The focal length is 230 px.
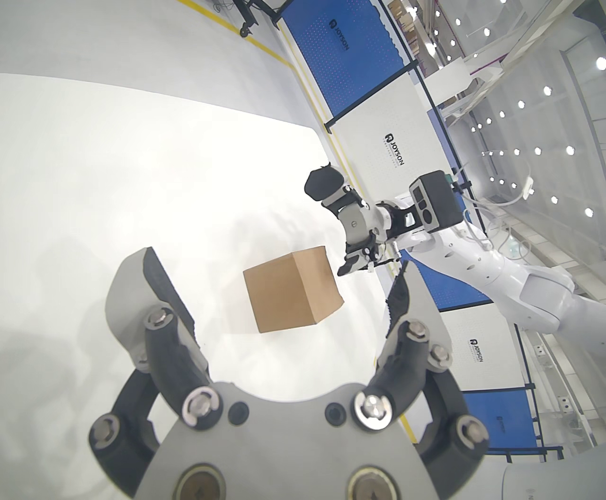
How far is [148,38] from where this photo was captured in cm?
110.1

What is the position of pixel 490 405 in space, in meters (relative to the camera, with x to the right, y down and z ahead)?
(2.954, 2.222, 3.075)

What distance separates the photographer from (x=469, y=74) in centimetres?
378.1

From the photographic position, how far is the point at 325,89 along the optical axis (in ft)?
9.029

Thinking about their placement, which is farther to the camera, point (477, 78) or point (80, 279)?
point (477, 78)

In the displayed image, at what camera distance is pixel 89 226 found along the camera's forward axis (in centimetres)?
16.7

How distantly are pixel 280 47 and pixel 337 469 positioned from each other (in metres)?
3.669

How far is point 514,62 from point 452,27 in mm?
1278

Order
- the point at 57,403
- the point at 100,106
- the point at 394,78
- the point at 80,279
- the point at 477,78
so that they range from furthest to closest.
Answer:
the point at 477,78
the point at 394,78
the point at 100,106
the point at 80,279
the point at 57,403

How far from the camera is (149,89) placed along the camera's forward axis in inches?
40.61

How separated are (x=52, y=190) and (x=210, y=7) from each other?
2552 millimetres

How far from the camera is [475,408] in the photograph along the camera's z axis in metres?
3.208

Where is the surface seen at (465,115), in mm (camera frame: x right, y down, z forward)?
(3574, -2818, 4361)

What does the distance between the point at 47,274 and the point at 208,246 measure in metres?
0.134

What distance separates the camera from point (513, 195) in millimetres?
4621

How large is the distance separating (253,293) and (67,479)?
0.670ft

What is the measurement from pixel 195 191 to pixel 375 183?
3086mm

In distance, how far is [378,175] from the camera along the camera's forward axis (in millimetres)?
2896

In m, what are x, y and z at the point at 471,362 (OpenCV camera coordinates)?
(2.615, 1.566, 3.108)

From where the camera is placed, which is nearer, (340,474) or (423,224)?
(340,474)

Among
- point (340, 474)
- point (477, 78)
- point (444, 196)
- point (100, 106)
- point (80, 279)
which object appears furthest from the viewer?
point (477, 78)

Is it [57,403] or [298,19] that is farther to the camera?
[298,19]

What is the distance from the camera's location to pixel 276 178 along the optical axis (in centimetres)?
41.4
